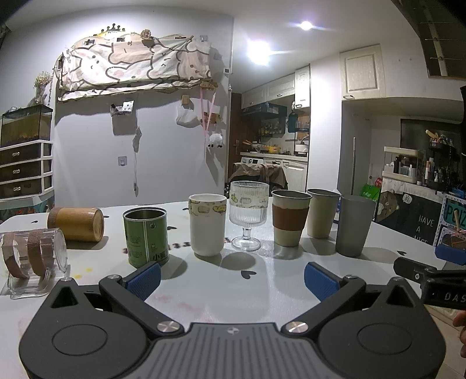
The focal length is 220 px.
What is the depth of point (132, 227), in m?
0.29
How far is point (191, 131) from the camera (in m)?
1.22
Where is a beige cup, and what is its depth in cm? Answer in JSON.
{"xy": [322, 213], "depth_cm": 43.7}
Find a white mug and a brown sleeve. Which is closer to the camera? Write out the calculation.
White mug: at (207, 224), depth ≈ 33.8 cm
Brown sleeve: at (290, 221), depth ≈ 39.4 cm
Comparison: 33.8 < 39.4
Closer: white mug
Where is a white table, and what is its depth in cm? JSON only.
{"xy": [204, 280], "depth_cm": 29.4}
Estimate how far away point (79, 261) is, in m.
0.30
